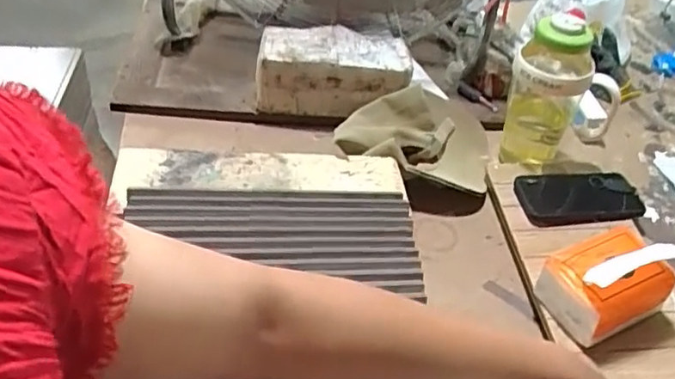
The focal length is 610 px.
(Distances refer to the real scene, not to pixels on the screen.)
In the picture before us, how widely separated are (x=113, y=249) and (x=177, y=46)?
0.87m

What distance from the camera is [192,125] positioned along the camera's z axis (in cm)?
93.0

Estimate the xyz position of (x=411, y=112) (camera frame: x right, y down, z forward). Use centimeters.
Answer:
(10.9, -11.5, 88.8)

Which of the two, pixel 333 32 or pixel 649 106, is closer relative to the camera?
pixel 333 32

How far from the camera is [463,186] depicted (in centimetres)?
83.3

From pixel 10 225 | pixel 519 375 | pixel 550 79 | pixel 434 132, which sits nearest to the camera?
pixel 10 225

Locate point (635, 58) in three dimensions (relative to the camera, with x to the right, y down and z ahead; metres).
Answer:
(0.558, -0.246, 1.092)

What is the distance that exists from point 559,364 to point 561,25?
46.0cm

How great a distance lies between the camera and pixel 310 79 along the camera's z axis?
0.87 metres

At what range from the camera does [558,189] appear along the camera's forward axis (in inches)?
35.64

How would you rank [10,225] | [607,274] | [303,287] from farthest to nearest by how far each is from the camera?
[607,274] > [303,287] > [10,225]

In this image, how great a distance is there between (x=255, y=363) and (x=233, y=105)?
25.09 inches

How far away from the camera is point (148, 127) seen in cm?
92.4

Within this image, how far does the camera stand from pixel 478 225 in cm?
81.6

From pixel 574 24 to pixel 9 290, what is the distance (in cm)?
71.1

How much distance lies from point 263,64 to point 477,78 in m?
0.36

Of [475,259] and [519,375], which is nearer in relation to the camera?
[519,375]

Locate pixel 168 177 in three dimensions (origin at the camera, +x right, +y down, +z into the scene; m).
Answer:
(-0.197, -0.015, 0.725)

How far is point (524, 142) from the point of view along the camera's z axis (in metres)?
0.89

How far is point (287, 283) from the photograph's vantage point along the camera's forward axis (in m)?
0.39

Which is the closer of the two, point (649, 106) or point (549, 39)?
point (549, 39)

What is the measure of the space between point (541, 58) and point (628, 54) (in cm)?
39.1

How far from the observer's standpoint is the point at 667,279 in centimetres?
63.7
